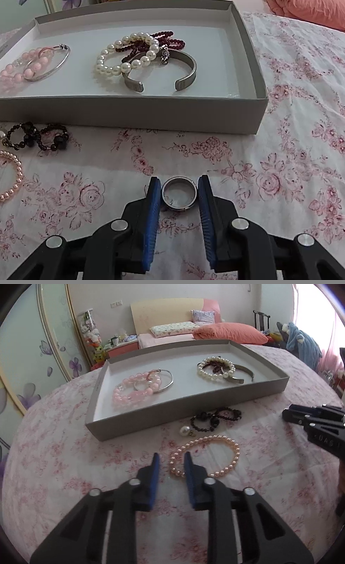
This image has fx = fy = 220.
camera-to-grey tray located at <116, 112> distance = 142 millimetres
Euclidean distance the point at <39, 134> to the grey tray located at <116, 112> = 77 millimetres
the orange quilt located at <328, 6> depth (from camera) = 708 millimetres
